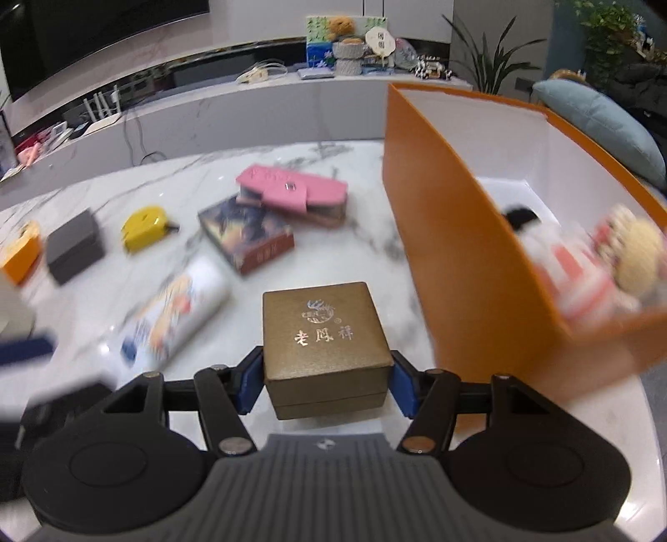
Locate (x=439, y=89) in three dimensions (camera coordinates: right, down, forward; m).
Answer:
(0.108, -0.191, 0.257)

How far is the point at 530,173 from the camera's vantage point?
0.313 meters

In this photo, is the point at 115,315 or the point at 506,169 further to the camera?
the point at 506,169

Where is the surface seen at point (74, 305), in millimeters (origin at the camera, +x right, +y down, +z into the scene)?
(-253, 24, 231)

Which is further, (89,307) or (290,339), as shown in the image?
(89,307)

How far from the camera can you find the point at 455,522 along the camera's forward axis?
0.112 feet

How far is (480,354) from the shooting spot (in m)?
0.136

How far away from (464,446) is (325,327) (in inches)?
3.43

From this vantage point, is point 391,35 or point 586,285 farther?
point 391,35

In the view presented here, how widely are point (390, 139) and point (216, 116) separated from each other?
108.6 centimetres

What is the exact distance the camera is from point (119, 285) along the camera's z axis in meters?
0.246

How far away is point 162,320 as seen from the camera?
0.687ft

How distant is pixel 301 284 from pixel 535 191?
30.4 cm

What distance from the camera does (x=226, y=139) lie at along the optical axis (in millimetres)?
1167

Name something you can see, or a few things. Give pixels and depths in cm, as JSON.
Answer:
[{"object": "gold box", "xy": [322, 339], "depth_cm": 12.9}, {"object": "orange bin", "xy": [467, 266], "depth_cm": 14.9}]

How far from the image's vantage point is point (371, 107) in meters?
1.172

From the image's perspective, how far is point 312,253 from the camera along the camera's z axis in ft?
0.892

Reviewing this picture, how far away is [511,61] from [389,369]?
6.088 ft
